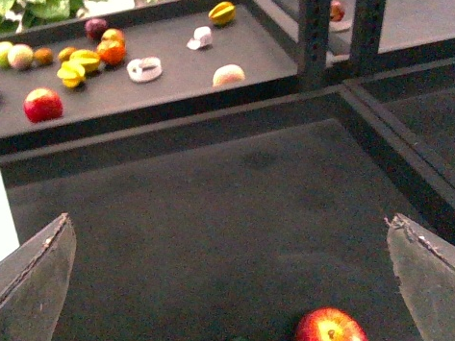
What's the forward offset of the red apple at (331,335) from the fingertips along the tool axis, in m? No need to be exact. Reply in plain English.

Counting only the direction the gripper points, the red apple at (331,335) is ahead of the jaw tips by 0.18 meters.

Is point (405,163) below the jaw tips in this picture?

No.

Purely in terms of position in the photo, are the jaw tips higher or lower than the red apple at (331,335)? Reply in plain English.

In the photo, the jaw tips appear higher than the red apple at (331,335).

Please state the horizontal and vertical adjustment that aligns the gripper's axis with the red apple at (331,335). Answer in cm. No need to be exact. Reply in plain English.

To line the gripper up with the red apple at (331,335) in its own frame, it should move 15 centimeters to the right and 33 centimeters down.

